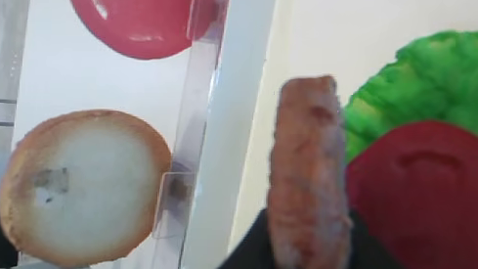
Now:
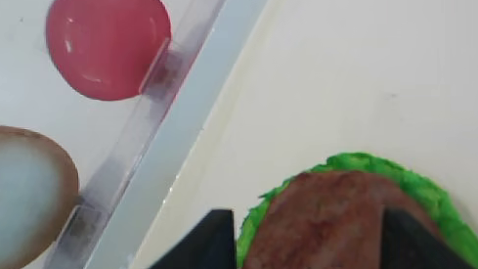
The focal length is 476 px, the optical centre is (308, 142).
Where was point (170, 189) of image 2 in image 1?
[251, 134]
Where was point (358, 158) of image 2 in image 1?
[438, 42]
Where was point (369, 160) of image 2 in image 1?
[454, 40]
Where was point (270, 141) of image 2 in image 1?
[336, 52]
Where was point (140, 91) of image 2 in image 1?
[189, 37]
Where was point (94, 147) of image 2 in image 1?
[177, 108]
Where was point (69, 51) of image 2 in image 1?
[105, 16]
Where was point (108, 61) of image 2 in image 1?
[149, 13]
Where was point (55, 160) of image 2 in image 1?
[136, 132]
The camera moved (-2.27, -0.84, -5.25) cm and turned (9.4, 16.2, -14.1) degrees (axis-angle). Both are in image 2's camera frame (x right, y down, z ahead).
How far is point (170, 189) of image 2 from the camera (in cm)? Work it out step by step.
Same point in image 1: (251, 134)
Lens distortion: small
Corrected for the turn = (251, 134) rotated by (-9.4, -16.2, 14.1) degrees = (100, 182)
Shift in x = 100 − 170 = -70 px
Pixels from centre = 100 − 308 = -208 px
Depth = (focal length × move right − pixels from centre × move ahead) ÷ shift = (476 × (-2.27) − (-208) × (-5.25)) ÷ (-70) = (-1080.52 − 1092) ÷ (-70) = -2172.52 ÷ (-70) = 31.0 cm
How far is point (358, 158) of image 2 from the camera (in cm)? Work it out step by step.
Same point in image 1: (438, 42)
Lens distortion: small
Corrected for the turn = (438, 42) rotated by (-9.4, -16.2, 14.1) degrees = (310, 140)
Shift in x = 310 − 358 = -48 px
Pixels from centre = 310 − 308 = 2 px
Depth = (focal length × move right − pixels from centre × move ahead) ÷ shift = (476 × (-2.27) − 2 × (-5.25)) ÷ (-48) = (-1080.52 − (-10.5)) ÷ (-48) = -1070.02 ÷ (-48) = 22.3 cm
